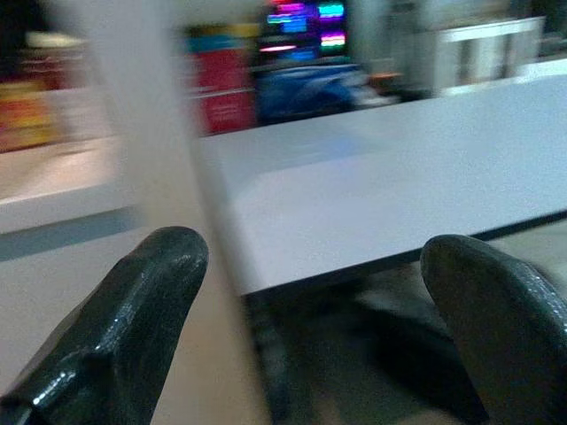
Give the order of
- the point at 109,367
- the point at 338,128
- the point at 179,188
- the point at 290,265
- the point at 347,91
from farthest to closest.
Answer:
the point at 347,91 → the point at 338,128 → the point at 179,188 → the point at 290,265 → the point at 109,367

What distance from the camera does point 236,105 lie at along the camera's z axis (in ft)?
3.076

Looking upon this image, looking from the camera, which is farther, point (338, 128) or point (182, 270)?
point (338, 128)

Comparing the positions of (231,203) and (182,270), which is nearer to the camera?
(182,270)

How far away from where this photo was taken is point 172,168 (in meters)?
0.381

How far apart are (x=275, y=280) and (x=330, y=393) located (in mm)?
726

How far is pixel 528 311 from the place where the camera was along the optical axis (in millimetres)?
64

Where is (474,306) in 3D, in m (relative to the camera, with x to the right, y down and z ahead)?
(0.042, 0.021, 0.080)

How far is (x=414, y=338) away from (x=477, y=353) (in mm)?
878

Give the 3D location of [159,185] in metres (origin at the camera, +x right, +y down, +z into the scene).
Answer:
(-0.136, -0.029, 0.387)

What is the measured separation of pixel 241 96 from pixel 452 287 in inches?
36.10

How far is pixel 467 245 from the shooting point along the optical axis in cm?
8.6

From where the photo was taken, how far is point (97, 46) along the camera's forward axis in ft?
1.050

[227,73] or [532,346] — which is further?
[227,73]

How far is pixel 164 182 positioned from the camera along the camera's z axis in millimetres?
387

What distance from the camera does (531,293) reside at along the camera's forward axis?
0.066 meters

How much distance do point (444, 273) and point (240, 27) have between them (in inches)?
38.77

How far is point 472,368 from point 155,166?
35.5cm

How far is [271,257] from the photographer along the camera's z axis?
1.073ft

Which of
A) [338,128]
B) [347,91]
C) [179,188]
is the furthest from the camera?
[347,91]

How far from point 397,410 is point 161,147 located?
806 mm

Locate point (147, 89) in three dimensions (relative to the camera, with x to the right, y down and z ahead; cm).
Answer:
(-13.2, -11.6, 34.3)

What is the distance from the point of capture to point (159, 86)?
34.4cm
